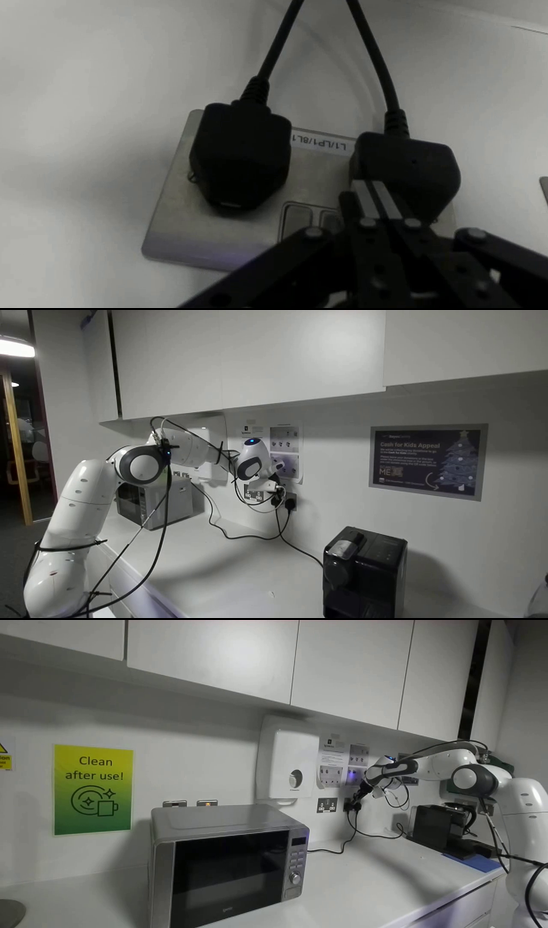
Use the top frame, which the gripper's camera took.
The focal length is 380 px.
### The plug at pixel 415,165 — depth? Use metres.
I'd estimate 0.170 metres.

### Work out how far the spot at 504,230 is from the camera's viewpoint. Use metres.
The depth is 0.190 metres.

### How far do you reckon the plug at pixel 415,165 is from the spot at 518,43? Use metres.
approx 0.206 metres

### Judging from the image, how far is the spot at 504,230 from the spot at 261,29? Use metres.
Roughly 0.195 metres in a straight line.

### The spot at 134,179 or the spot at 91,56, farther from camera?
Looks like the spot at 91,56.

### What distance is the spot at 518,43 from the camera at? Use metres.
The camera is 0.295 metres from the spot at 518,43.

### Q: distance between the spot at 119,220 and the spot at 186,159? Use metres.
Roughly 0.041 metres.

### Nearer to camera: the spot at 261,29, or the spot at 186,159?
The spot at 186,159 is in front.

